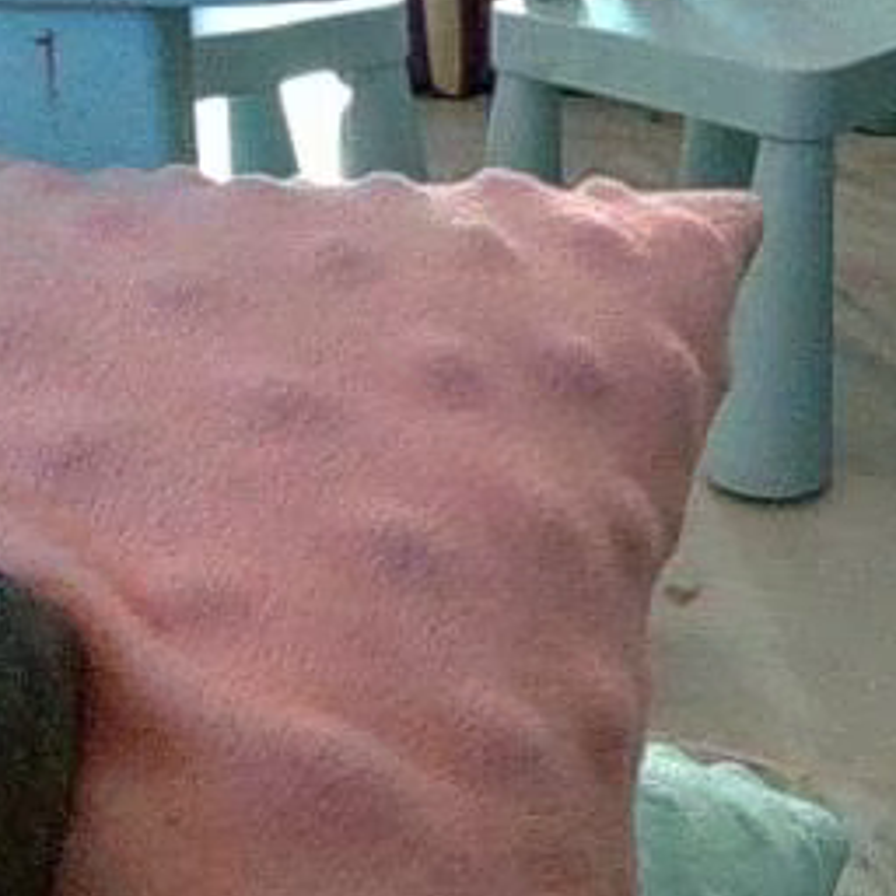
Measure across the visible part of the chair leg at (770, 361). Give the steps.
Actual size ≈ 24.2 cm
Endpoints: (770, 141), (770, 498)
Size in pixels = 498 - 141 = 357 px
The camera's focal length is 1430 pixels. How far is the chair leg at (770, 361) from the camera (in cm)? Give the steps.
Distance from the camera = focal length × actual size / size in pixels = 1430 × 24.2 / 357 = 96.9 cm
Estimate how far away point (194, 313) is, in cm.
15.9
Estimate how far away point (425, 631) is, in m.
0.123
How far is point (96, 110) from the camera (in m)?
0.251
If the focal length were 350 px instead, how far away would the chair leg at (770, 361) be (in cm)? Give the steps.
Distance from the camera = focal length × actual size / size in pixels = 350 × 24.2 / 357 = 23.7 cm
